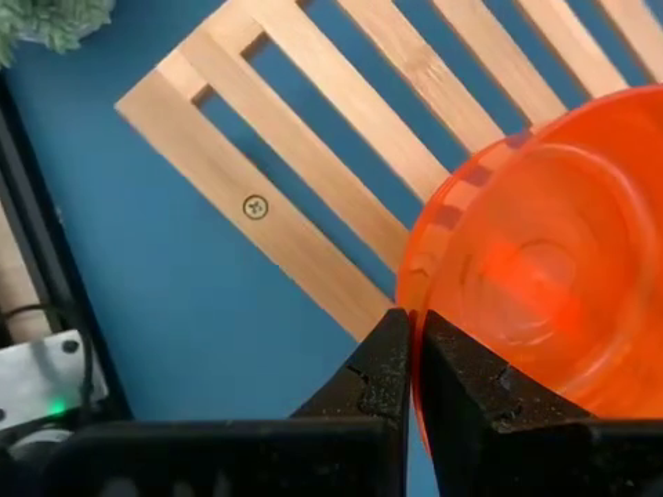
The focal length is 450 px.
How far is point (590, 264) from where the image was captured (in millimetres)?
146

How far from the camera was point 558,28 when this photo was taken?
16.7 cm

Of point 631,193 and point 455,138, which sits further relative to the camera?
point 455,138

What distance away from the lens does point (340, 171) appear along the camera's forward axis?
0.17 meters

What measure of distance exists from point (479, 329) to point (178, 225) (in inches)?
9.46

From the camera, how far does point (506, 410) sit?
0.191 feet

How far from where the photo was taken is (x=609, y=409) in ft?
0.46

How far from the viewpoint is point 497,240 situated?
0.458 feet

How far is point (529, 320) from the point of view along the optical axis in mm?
148

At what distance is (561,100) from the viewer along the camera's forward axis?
178mm

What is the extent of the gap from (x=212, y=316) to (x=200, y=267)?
1.46 inches

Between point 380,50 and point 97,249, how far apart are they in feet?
0.81

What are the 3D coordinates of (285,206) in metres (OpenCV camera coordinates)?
(-0.016, -0.015, 0.164)

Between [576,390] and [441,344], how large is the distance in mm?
96

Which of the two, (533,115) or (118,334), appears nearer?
(533,115)

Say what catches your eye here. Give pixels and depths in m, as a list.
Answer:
- blue tabletop (148, 304): 0.326 m

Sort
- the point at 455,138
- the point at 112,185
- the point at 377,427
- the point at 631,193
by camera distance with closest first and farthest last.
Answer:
the point at 377,427, the point at 631,193, the point at 455,138, the point at 112,185

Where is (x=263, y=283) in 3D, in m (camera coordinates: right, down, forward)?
(-0.049, 0.026, 0.333)
